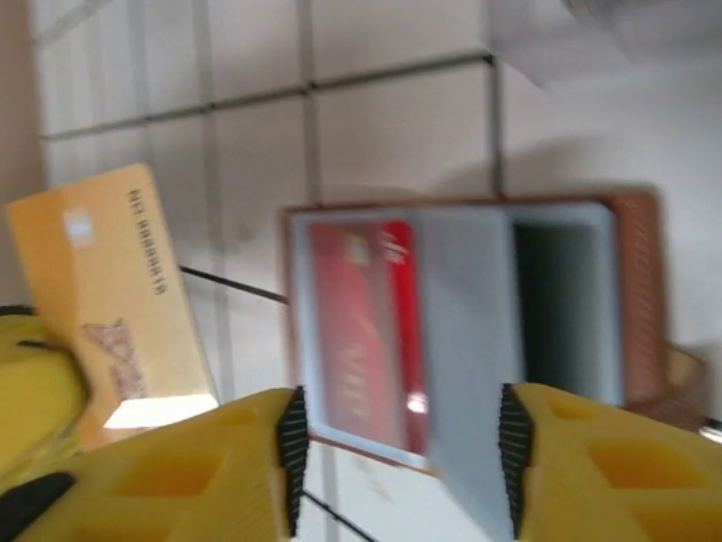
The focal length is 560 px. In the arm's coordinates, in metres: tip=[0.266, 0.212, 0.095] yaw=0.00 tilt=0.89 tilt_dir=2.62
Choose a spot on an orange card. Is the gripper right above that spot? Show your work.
Orange card: at (118, 291)
Going straight down, the gripper lands at: (607, 328)
Gap right in the picture ~ -0.078 m
Gap up in the picture ~ 0.013 m
Picture right, in the arm's axes = (cos(yaw), sin(yaw)) = (cos(0.00), sin(0.00)) = (1.000, 0.000)
Picture up, in the arm's axes = (-sin(yaw), cos(yaw)) = (0.000, 1.000)
Move = gap right * picture right + gap up * picture up = -0.078 * (1.000, 0.000) + 0.013 * (0.000, 1.000) = (-0.078, 0.013) m
Target = tip + move = (0.266, 0.212) + (-0.078, 0.013) = (0.188, 0.225) m
Length of the move = sqrt((-0.078)**2 + 0.013**2) = 0.079 m
Lined up (within 0.02 m)? 0.079 >= 0.02, so no
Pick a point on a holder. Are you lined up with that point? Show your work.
Holder: at (630, 291)
Going straight down, the gripper lands at: (607, 328)
Gap right in the picture ~ 0.004 m
Gap up in the picture ~ 0.009 m
Picture right, in the arm's axes = (cos(yaw), sin(yaw)) = (cos(0.00), sin(0.00)) = (1.000, 0.000)
Picture up, in the arm's axes = (-sin(yaw), cos(yaw)) = (0.000, 1.000)
Move = gap right * picture right + gap up * picture up = 0.004 * (1.000, 0.000) + 0.009 * (0.000, 1.000) = (0.004, 0.009) m
Target = tip + move = (0.266, 0.212) + (0.004, 0.009) = (0.270, 0.221) m
Length of the move = sqrt(0.004**2 + 0.009**2) = 0.010 m
Lined up (within 0.02 m)? 0.010 < 0.02, so yes
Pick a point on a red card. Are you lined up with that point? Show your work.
Red card: at (365, 339)
Going straight down, the gripper lands at: (607, 328)
Gap right in the picture ~ -0.095 m
Gap up in the picture ~ -0.021 m
Picture right, in the arm's axes = (cos(yaw), sin(yaw)) = (cos(0.00), sin(0.00)) = (1.000, 0.000)
Picture up, in the arm's axes = (-sin(yaw), cos(yaw)) = (0.000, 1.000)
Move = gap right * picture right + gap up * picture up = -0.095 * (1.000, 0.000) + (-0.021) * (0.000, 1.000) = (-0.095, -0.021) m
Target = tip + move = (0.266, 0.212) + (-0.095, -0.021) = (0.171, 0.191) m
Length of the move = sqrt((-0.095)**2 + (-0.021)**2) = 0.097 m
Lined up (within 0.02 m)? 0.097 >= 0.02, so no
